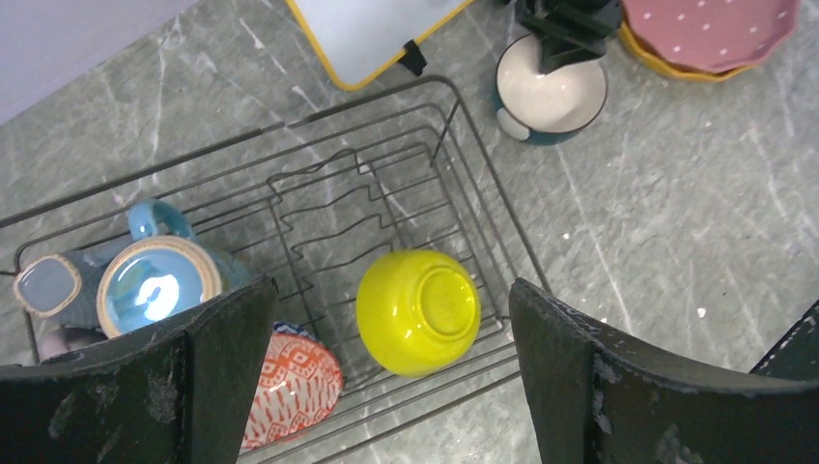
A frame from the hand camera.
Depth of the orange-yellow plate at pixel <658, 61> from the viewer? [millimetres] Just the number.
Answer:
465
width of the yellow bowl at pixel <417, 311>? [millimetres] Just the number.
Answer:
103
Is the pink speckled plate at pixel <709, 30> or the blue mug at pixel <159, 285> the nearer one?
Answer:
blue mug
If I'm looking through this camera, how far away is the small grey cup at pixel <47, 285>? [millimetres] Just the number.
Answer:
304
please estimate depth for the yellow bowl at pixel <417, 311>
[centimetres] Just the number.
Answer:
31.8
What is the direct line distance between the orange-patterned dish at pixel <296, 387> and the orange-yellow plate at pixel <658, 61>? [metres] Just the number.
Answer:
0.502
